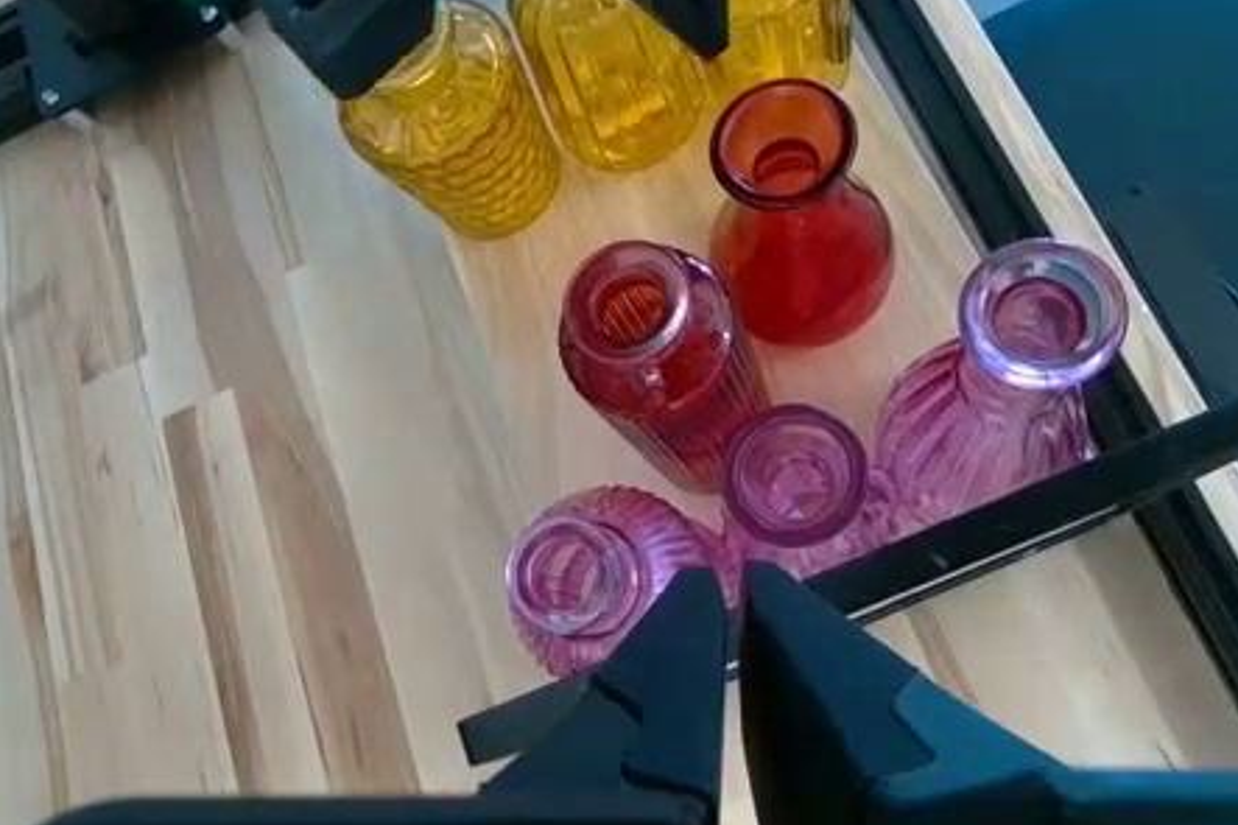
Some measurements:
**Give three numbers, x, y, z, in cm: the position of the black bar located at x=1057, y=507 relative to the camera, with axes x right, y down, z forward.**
(9.0, 1.3, 19.5)

